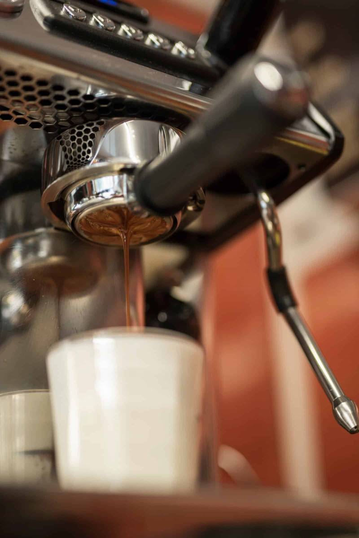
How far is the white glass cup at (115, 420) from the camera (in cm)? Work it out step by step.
Opposite edges: (124, 327), (124, 491)
True size ~ 6.8 cm
Size in the image = 491 - 327 = 164 px
Focal length ~ 570 px
Distance from the camera = focal length * true size / size in the image = 570 * 6.8 / 164 = 23.6 cm
